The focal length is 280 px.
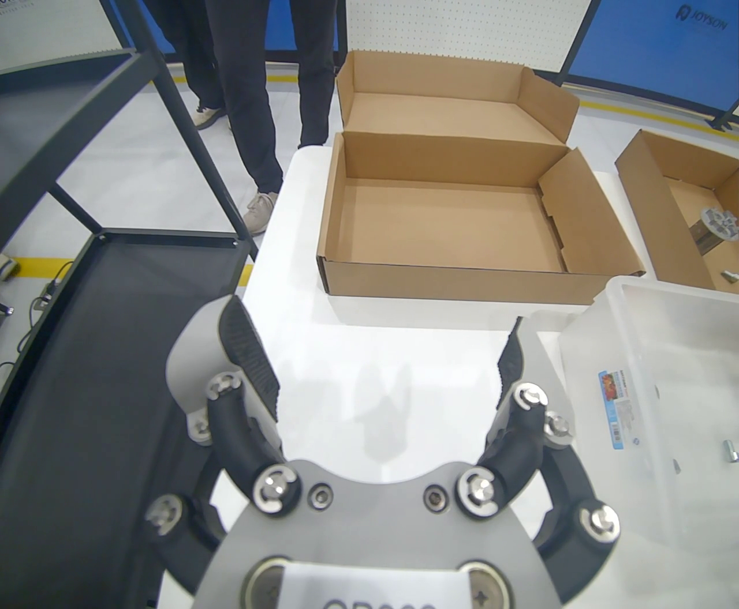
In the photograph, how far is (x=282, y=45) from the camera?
1449 mm

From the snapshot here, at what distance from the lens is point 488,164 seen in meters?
0.375

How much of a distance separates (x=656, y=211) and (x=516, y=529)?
492mm

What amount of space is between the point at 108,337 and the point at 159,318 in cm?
9.9

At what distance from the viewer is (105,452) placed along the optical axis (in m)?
0.403

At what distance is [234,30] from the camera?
664mm

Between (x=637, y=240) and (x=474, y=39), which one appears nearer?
(x=637, y=240)

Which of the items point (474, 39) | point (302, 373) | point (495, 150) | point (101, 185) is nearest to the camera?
point (302, 373)

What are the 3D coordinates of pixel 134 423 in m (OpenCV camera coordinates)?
(-0.374, 0.187, 0.426)

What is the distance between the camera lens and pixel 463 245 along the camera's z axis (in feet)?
1.144

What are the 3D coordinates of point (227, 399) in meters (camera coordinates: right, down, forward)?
(-0.040, 0.027, 0.079)

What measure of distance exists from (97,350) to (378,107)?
2.129ft

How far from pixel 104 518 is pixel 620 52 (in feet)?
10.131

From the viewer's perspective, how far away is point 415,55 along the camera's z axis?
1.422 feet

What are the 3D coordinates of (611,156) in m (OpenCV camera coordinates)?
(1.376, -0.846, 1.439)

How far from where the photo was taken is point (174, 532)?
0.204 feet

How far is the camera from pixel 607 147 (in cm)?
147.8

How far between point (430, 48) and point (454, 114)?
1680 millimetres

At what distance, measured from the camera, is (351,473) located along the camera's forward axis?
229mm

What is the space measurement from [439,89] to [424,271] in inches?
15.87

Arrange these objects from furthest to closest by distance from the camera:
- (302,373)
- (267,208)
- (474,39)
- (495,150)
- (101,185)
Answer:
(474,39), (101,185), (267,208), (495,150), (302,373)

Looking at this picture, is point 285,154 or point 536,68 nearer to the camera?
point 285,154

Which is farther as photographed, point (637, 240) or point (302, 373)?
point (637, 240)
